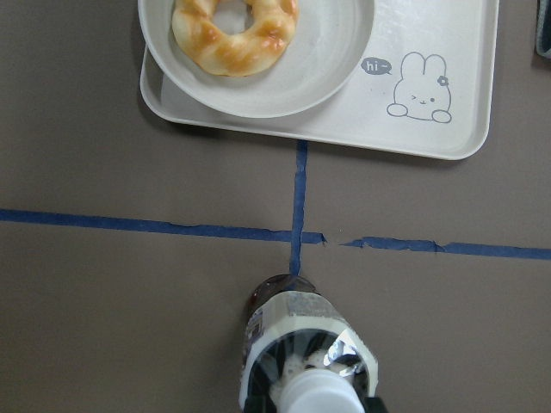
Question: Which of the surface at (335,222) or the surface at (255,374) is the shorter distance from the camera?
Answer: surface at (255,374)

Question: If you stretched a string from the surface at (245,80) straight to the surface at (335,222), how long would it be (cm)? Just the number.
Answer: 14.8

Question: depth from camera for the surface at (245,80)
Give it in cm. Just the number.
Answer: 35.0

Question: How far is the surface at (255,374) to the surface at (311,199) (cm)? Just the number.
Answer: 20.1

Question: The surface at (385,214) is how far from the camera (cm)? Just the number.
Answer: 35.7

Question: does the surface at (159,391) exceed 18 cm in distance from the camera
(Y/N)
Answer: Y

